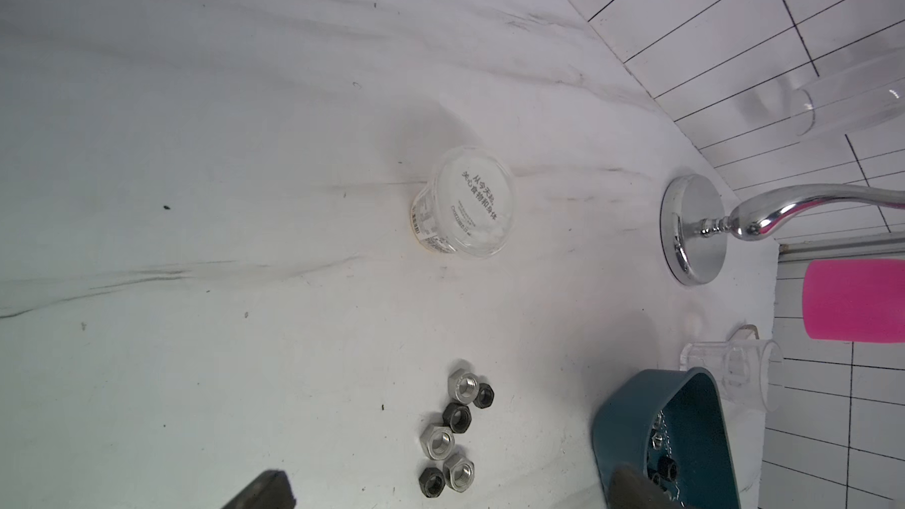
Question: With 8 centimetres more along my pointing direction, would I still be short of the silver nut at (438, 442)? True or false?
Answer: true

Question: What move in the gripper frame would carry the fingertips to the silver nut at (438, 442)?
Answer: 0.1 centimetres to the left, 13.7 centimetres down, 12.9 centimetres forward

